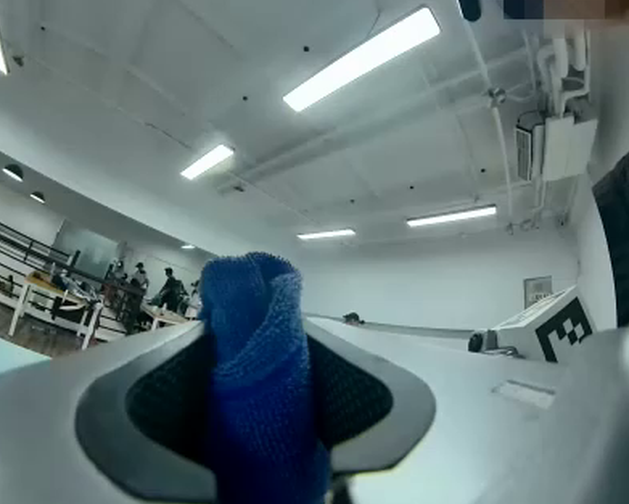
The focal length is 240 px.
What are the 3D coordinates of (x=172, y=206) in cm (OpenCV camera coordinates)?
(-263.5, -78.6, 399.1)

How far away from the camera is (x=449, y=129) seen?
2.612m

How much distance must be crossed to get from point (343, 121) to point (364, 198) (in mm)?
1676

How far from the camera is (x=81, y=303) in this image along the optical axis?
6.722 ft

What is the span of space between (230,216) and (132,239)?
3.237 meters

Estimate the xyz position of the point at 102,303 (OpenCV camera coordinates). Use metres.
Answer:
(-2.481, 0.756, 2.268)

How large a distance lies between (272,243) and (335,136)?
3602mm

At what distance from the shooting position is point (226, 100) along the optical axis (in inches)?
101.86

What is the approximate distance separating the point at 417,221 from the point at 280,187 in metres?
2.359

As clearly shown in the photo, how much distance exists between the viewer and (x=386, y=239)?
5445 millimetres

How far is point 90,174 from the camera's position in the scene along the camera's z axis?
2.747 m

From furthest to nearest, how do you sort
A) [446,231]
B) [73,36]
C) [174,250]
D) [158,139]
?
[174,250], [446,231], [158,139], [73,36]

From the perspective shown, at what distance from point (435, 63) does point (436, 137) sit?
3.250 feet

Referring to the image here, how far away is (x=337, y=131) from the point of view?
2.888m

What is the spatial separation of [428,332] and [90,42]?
7.155 m

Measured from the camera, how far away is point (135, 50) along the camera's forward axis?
178.9 centimetres

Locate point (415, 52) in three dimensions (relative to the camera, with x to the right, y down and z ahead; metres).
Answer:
(1.074, -1.796, 1.833)

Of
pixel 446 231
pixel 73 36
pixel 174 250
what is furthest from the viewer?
pixel 174 250

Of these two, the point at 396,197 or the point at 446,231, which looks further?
the point at 446,231

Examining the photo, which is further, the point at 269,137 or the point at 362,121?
the point at 269,137

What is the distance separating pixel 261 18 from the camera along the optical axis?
5.291ft

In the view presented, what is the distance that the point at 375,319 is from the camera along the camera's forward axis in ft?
17.280

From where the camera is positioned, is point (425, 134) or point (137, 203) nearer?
point (425, 134)
